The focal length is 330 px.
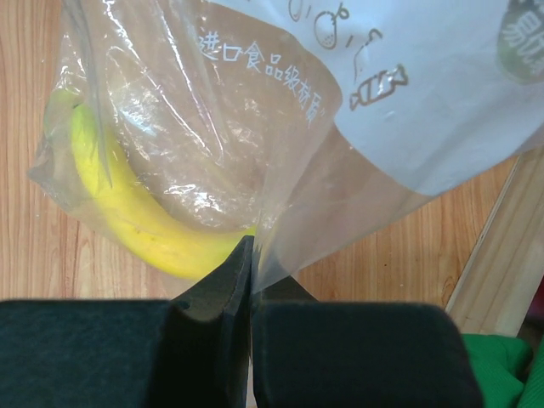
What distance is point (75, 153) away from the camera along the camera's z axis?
22.4cm

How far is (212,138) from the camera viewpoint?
24.9 centimetres

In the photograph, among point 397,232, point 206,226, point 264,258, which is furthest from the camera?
point 397,232

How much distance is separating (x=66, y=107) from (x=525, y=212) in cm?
34.6

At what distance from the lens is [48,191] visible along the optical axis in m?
0.24

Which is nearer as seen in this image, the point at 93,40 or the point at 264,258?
the point at 264,258

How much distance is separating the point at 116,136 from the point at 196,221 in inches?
3.32

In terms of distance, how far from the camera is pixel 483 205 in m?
0.27

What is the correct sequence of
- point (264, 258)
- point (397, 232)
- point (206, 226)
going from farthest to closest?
1. point (397, 232)
2. point (206, 226)
3. point (264, 258)

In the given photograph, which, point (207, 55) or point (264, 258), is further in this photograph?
point (207, 55)

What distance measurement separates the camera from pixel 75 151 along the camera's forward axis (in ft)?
0.74

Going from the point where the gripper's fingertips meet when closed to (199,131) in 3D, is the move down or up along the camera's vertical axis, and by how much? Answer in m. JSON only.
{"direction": "up", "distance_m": 0.072}

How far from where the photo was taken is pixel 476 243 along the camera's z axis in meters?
0.27

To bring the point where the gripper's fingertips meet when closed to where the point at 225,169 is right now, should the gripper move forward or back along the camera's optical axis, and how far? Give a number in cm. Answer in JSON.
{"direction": "forward", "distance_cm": 9.9}

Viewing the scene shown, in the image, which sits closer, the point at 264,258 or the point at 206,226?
the point at 264,258

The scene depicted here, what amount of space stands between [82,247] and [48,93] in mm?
120

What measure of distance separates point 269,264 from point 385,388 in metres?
0.08

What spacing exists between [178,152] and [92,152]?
2.27 inches

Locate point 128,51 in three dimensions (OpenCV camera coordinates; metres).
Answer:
(-0.105, -0.112, 0.245)

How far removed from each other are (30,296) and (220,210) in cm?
15.2

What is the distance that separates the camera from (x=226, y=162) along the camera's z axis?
0.25m

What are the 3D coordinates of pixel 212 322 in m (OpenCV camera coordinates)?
(-0.007, 0.016, 0.043)

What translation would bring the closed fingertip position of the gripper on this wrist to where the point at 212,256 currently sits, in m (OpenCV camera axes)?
(-0.030, 0.015, 0.061)

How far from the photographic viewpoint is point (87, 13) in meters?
0.24

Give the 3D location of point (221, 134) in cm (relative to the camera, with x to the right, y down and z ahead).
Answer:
(-3.6, -5.1, 25.0)

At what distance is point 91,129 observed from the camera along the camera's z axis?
0.23 meters

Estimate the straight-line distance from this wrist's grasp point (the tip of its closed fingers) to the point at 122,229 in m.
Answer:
0.11
